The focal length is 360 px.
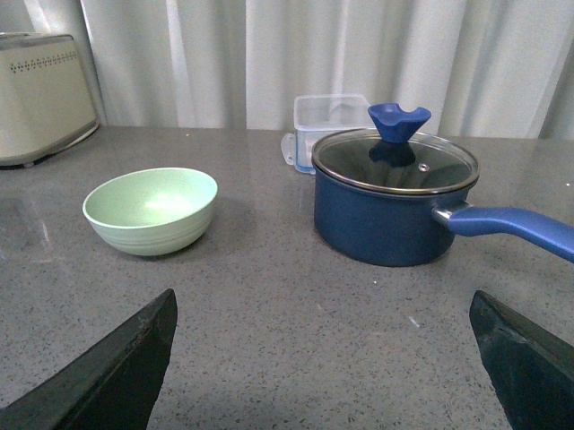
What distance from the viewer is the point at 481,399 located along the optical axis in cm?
23.7

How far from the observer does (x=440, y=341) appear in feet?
0.91

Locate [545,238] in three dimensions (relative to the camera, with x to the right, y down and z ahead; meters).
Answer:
(0.175, 0.013, 0.239)

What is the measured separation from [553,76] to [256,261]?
674 millimetres

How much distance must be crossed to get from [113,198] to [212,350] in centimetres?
21.7

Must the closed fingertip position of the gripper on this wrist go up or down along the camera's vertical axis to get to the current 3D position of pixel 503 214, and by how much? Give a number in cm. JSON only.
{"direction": "up", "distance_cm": 2.6}

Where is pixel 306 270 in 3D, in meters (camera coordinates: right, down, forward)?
(0.019, 0.051, 0.352)

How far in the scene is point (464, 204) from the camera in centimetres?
32.8

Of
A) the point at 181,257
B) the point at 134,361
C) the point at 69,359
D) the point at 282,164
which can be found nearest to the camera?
the point at 134,361

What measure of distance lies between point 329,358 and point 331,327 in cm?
3.1

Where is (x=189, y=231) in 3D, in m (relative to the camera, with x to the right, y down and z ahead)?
(-0.095, 0.012, 0.347)

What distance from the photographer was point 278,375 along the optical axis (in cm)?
25.2

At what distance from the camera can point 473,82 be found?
699 mm

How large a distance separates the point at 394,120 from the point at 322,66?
396 mm

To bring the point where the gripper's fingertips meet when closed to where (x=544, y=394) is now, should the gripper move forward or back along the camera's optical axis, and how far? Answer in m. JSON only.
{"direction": "back", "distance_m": 0.026}

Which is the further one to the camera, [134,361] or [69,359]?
[69,359]

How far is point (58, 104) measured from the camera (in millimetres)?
620

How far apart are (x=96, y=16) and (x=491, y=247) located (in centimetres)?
74.4

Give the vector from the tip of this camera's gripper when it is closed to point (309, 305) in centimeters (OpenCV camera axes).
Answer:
(1.2, 5.3, 21.0)

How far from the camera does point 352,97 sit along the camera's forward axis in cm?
70.1

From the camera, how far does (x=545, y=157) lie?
24.45 inches

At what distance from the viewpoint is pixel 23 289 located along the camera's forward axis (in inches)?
12.92

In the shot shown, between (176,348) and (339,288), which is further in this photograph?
(339,288)

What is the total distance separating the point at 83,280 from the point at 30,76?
40.9 cm

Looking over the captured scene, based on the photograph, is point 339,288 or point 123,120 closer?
point 339,288

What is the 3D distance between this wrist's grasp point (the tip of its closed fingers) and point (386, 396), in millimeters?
178

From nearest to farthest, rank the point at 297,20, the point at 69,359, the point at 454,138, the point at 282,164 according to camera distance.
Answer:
1. the point at 69,359
2. the point at 282,164
3. the point at 297,20
4. the point at 454,138
